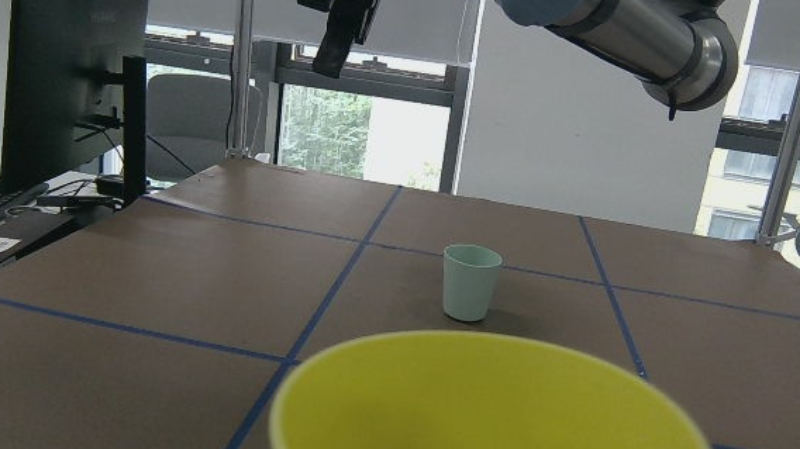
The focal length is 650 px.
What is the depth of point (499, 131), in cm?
263.8
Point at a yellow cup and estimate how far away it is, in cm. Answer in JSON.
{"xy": [406, 424], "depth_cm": 14.3}
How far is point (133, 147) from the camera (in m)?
1.218
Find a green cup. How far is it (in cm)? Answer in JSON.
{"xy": [472, 266], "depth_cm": 81.8}
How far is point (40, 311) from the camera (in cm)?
72.3
